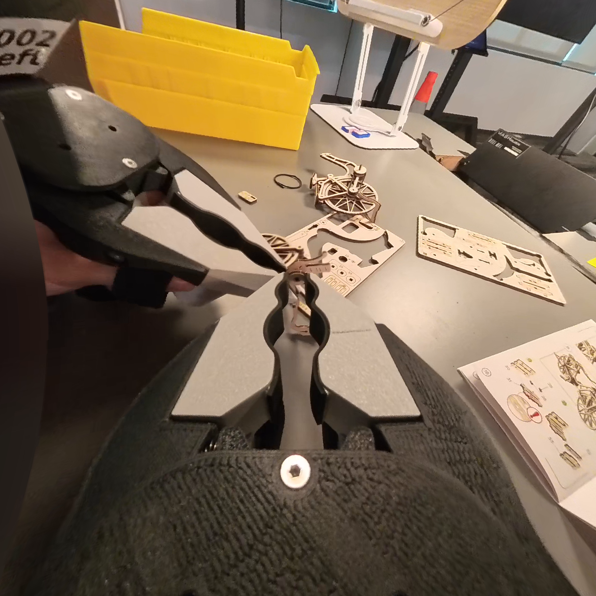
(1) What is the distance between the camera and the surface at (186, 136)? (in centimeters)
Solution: It's roughly 37.5 cm from the lens.
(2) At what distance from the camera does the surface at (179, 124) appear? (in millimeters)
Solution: Close to 370 mm.
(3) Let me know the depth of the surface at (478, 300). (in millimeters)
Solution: Looks like 255 mm.
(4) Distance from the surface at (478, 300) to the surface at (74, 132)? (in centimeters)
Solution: Somewhere around 32.6 cm.
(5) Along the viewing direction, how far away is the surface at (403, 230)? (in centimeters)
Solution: The depth is 31.4 cm.
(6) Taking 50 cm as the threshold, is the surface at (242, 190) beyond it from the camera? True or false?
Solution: false
